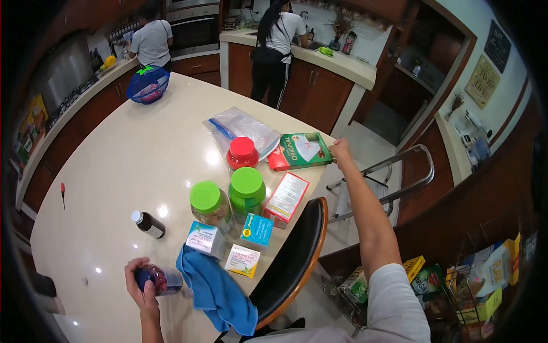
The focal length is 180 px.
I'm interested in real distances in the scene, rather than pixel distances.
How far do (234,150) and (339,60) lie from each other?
1.765 m

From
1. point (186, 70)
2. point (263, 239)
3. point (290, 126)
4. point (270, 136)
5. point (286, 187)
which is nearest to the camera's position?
point (263, 239)

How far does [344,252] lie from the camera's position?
823 millimetres

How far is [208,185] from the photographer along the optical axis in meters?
0.305

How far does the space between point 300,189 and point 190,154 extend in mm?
361

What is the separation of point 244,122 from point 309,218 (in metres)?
0.400

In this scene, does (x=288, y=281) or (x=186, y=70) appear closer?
(x=288, y=281)

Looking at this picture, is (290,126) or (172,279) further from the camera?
(290,126)

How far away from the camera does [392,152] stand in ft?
6.726

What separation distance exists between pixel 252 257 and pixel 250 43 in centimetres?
164.1

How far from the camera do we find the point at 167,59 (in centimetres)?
123.4

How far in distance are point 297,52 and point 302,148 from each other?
121.0 cm

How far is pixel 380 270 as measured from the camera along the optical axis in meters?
0.214

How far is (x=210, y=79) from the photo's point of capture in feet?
6.411

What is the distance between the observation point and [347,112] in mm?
1647

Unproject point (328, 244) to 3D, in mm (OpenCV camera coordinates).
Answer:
(447, 612, 1372)

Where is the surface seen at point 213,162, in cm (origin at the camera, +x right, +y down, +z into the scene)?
(-19.0, -3.2, 51.2)

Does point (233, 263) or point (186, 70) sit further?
point (186, 70)

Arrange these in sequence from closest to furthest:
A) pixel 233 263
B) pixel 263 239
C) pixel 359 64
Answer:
pixel 233 263 → pixel 263 239 → pixel 359 64

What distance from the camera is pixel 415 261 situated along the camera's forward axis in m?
0.386

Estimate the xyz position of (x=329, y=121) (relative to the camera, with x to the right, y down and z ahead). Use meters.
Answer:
(0.581, -0.554, 1.795)

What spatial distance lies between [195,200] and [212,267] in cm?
17.0

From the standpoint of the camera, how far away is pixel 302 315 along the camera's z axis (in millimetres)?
1005
